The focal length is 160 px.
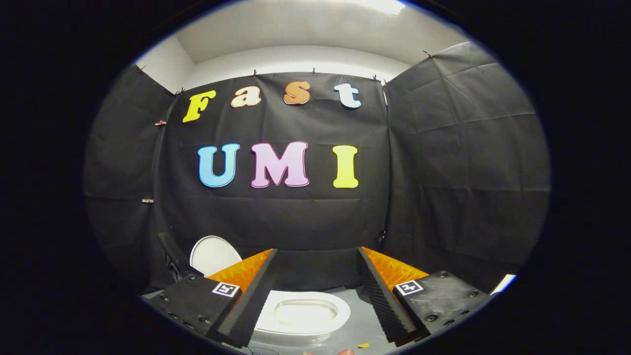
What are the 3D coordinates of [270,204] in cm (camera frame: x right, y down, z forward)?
(-30.2, 17.2, 92.5)

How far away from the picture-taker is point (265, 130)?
3.108 feet

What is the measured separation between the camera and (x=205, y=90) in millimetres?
871

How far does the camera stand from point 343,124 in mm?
1014

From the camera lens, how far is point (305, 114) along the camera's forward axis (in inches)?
38.92

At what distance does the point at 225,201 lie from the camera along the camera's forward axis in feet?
2.91

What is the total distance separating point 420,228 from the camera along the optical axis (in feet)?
2.51

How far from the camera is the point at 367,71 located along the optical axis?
42.81 inches

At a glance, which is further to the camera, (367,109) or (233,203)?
(367,109)

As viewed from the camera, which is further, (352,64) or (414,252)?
(352,64)

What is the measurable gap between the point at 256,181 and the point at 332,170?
47.6cm

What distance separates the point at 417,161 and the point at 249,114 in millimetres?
1161

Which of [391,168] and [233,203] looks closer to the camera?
[233,203]

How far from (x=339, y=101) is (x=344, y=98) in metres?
0.05

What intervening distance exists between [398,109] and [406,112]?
0.09m

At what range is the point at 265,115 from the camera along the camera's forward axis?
3.120 feet

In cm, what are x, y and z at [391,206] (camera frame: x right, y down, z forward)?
(48.8, 20.9, 100.2)
